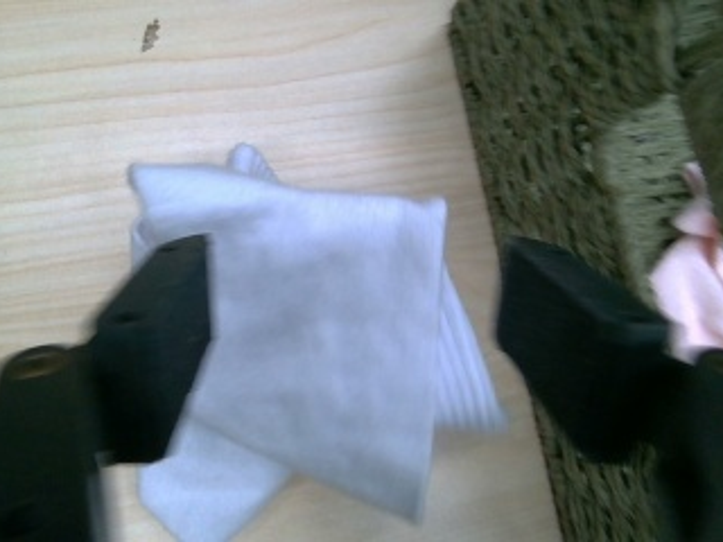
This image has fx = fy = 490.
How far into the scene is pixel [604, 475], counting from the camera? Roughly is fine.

roughly 17 centimeters

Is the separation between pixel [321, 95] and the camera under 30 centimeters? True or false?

true

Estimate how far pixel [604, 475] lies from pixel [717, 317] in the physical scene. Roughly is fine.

roughly 9 centimeters

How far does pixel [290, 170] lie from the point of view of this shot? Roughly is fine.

roughly 21 centimeters

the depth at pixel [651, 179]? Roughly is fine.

roughly 23 centimeters

